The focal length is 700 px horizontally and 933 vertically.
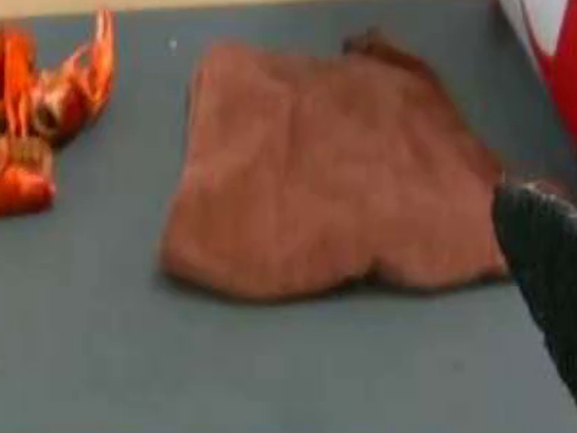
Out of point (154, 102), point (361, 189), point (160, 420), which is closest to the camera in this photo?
point (160, 420)

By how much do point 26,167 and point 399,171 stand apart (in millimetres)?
171

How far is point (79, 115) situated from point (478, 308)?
0.750 ft

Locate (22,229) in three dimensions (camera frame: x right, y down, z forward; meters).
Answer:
(-0.125, 0.005, 0.313)

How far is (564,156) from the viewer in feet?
1.182

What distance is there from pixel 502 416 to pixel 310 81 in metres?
0.201

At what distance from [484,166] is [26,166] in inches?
8.27

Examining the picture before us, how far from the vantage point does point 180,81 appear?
0.452m

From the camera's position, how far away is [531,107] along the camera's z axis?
40.5 cm

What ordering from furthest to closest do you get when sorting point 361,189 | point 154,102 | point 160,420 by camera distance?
point 154,102 > point 361,189 > point 160,420

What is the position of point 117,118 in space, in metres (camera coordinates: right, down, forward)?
(-0.103, -0.044, 0.410)

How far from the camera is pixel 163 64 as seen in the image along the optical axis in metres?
0.478

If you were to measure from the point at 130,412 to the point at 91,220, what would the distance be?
109 mm

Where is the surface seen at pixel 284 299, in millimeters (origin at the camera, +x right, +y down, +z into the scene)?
(-3, 24, 275)

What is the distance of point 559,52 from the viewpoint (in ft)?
1.171

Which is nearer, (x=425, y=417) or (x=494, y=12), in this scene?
(x=425, y=417)

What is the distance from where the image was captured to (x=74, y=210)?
32.7 centimetres

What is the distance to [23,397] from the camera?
0.232m

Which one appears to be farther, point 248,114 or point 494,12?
point 494,12

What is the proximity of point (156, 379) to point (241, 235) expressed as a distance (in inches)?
2.38

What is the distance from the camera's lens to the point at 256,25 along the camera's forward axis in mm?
538

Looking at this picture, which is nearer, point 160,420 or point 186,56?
point 160,420

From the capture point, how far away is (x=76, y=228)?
316 mm
